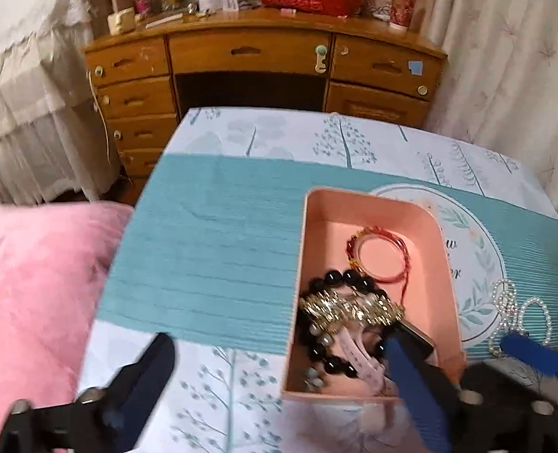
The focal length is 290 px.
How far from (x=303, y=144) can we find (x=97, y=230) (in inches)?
15.31

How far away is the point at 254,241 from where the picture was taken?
27.3cm

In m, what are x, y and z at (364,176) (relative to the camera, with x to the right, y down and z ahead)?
(0.105, -0.063, 0.339)

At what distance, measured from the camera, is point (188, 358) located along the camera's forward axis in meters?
0.202

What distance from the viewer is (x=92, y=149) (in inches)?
39.04

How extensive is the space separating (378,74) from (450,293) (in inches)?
30.42

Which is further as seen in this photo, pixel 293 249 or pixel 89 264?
pixel 89 264

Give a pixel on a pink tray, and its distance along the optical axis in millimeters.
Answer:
(312, 204), 260 millimeters

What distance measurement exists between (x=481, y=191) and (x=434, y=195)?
0.101 meters

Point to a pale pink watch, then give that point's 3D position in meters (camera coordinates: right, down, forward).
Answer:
(356,349), at (0.051, 0.079, 0.170)

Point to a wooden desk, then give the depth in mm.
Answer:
(260, 65), 774 mm

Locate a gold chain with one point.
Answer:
[350, 310]

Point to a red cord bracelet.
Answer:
[378, 253]

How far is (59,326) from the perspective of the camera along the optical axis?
1.127 feet

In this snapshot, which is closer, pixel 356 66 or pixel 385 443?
pixel 385 443

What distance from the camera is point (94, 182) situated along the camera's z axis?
1.051 metres

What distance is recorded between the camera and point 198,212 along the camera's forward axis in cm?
29.5

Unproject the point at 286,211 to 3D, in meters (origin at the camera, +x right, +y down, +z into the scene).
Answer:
(0.008, -0.016, 0.299)

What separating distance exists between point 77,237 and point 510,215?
2.328 ft

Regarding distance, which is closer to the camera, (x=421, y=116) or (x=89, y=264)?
(x=89, y=264)

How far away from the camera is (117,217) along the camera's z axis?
19.71 inches

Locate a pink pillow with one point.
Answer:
(0, 297)

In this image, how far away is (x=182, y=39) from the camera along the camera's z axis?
71.0cm
